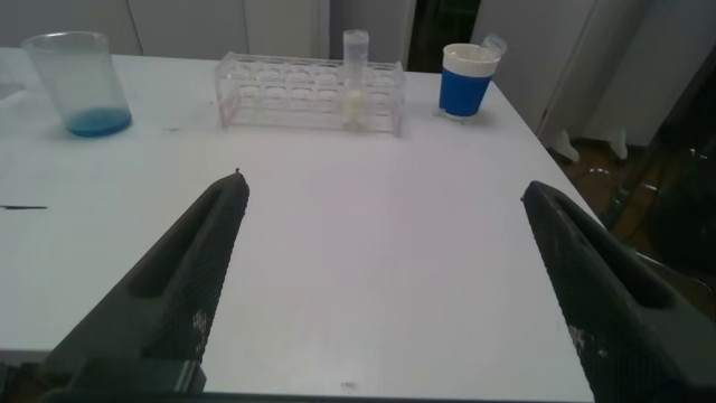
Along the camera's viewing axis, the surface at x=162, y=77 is 0.589 m out.
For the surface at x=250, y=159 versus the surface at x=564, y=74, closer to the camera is the surface at x=250, y=159.
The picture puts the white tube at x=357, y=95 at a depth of 0.462 m.
